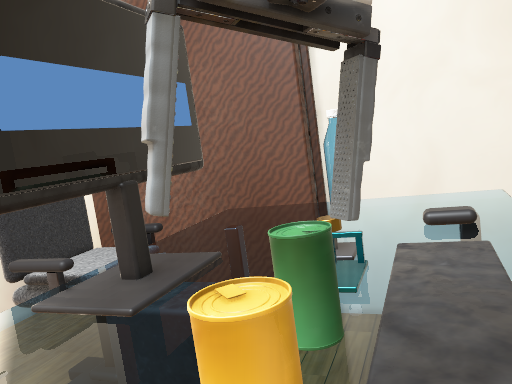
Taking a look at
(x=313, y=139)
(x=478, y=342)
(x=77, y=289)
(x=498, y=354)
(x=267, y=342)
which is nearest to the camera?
(x=267, y=342)

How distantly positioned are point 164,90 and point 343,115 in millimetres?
137

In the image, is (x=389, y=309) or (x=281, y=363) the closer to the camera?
(x=281, y=363)

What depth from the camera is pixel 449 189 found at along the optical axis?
192.1 cm

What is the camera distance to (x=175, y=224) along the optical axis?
7.795 ft

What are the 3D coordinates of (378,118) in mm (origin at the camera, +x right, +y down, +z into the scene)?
(586, -352, 1987)

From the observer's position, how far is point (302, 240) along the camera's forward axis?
0.406m

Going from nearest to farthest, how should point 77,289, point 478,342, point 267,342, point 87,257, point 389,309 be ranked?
point 267,342
point 478,342
point 389,309
point 77,289
point 87,257

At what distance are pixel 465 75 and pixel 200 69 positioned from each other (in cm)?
126.2

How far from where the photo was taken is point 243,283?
0.299 m

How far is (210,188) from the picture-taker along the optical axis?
225.3 centimetres

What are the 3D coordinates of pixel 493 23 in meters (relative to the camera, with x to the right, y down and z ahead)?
(1.003, -0.712, 1.755)

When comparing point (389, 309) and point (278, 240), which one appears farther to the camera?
point (389, 309)

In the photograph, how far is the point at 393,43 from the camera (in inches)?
75.23

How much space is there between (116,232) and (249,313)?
530mm

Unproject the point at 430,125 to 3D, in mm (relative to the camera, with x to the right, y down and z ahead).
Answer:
(801, -305, 1908)

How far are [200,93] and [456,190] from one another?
1.345 meters

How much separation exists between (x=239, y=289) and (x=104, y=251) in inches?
65.44

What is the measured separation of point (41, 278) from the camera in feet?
5.019

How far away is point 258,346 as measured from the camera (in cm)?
23.8

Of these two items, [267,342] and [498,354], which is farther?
[498,354]

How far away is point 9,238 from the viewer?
1.563m

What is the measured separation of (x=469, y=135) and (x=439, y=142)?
0.411 feet
